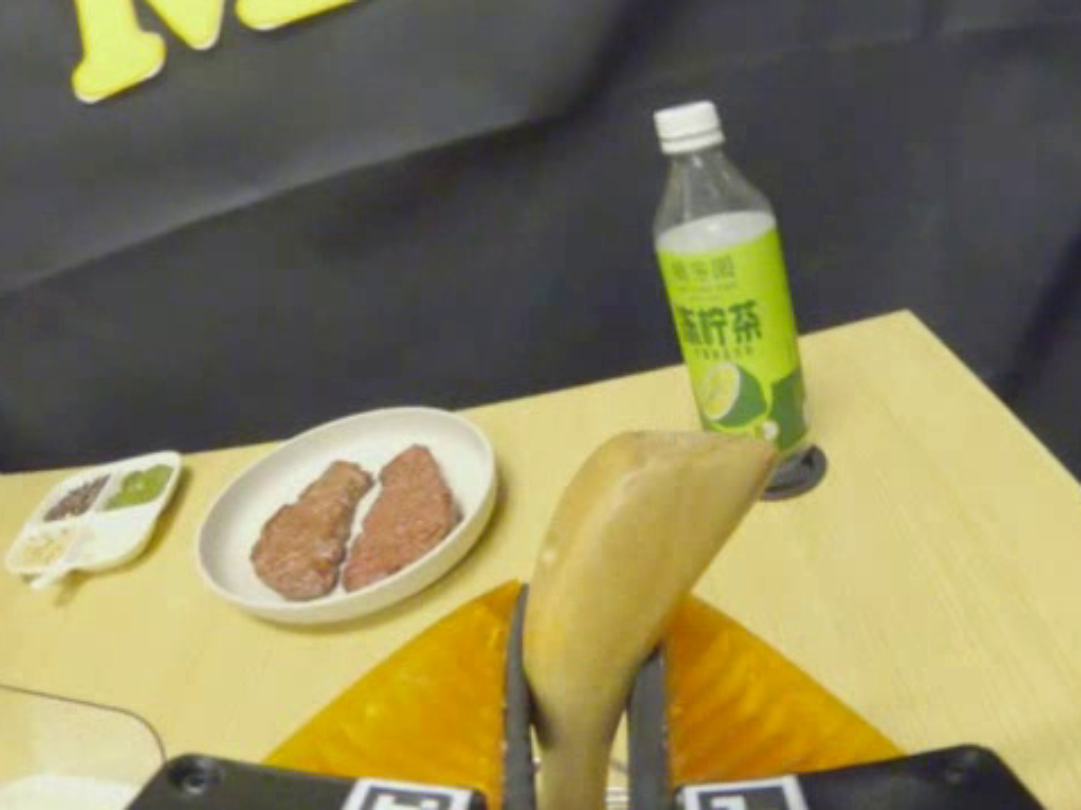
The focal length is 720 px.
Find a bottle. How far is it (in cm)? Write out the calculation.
Location: (729, 293)
Edge pixels: (667, 298), (786, 268)
Size in the image = √((786 - 667)² + (298 - 268)²) = 123 px
Physical size ≈ 6.2 cm
Distance from the camera = focal length · physical size / size in the image = 720 · 6.2 / 123 = 36.3 cm
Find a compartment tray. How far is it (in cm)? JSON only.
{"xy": [96, 514], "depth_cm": 48.4}
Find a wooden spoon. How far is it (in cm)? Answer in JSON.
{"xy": [623, 559], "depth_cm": 10.3}
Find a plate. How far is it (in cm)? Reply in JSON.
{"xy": [351, 514], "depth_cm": 43.5}
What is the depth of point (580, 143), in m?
0.644
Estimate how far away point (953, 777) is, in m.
0.061
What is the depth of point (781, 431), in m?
0.375
